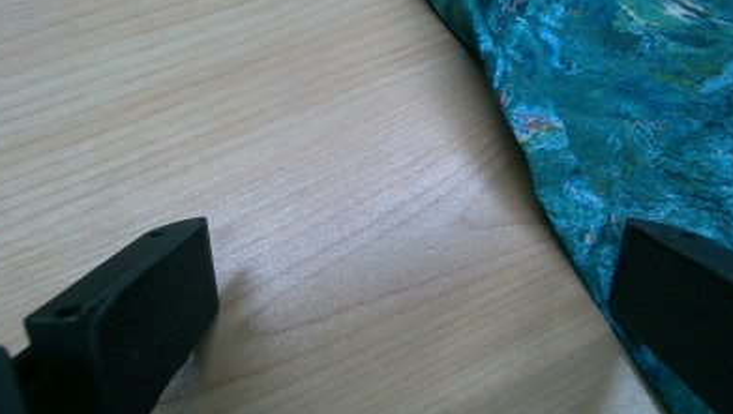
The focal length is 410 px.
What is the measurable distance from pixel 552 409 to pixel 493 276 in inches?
1.20

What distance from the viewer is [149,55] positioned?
0.134m

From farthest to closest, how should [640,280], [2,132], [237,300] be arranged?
[2,132] → [237,300] → [640,280]

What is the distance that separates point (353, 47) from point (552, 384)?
112mm

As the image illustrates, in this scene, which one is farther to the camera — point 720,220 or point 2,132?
point 2,132

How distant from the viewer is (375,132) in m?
0.118

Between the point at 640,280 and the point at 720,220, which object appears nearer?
the point at 640,280

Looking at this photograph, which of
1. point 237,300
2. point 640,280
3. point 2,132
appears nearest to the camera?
point 640,280

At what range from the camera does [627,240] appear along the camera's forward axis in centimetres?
7.6

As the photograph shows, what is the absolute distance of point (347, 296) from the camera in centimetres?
9.7

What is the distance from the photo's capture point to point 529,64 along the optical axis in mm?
125

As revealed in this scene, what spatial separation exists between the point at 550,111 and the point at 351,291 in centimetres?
6.8

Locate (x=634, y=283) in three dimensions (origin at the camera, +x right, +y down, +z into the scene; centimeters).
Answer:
(5.0, 1.4, 7.5)

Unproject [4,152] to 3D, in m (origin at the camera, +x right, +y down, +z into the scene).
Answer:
(-0.103, -0.015, 0.116)

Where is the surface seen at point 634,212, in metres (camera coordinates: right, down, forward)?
(0.068, 0.001, 0.102)

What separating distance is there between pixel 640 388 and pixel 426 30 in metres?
0.118

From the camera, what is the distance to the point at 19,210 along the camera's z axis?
0.354 ft

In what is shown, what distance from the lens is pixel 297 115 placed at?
0.399 feet

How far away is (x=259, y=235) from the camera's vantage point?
0.104 metres

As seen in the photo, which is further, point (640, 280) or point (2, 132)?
point (2, 132)

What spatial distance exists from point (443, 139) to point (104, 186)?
9.5 cm

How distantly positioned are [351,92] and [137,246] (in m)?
0.076

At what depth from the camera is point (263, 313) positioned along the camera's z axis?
3.74 inches
